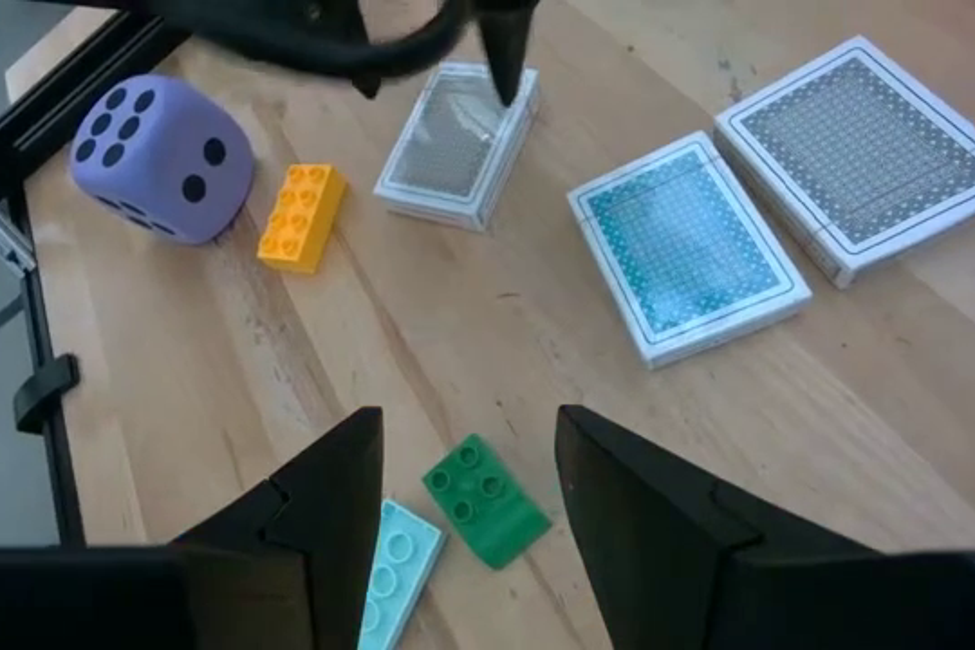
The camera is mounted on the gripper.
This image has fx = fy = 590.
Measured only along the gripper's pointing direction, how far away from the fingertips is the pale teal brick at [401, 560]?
It's 10.6 centimeters.
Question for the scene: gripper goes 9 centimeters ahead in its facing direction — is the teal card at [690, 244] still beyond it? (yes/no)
Yes
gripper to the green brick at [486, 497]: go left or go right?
Right.
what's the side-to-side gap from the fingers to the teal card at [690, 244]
10.7 centimeters right or so.
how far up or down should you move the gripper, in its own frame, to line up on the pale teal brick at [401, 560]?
It's 12.7 centimeters down in the gripper's frame.
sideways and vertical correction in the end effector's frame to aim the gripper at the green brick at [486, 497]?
Shift 2.0 centimeters right and 9.5 centimeters down.
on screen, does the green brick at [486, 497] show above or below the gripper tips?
In the camera image, the green brick at [486, 497] is below the gripper tips.
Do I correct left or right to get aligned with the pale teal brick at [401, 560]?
Left for the pale teal brick at [401, 560].
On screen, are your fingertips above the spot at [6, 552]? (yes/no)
Yes.
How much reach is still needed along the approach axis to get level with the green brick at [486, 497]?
10.6 centimeters more.
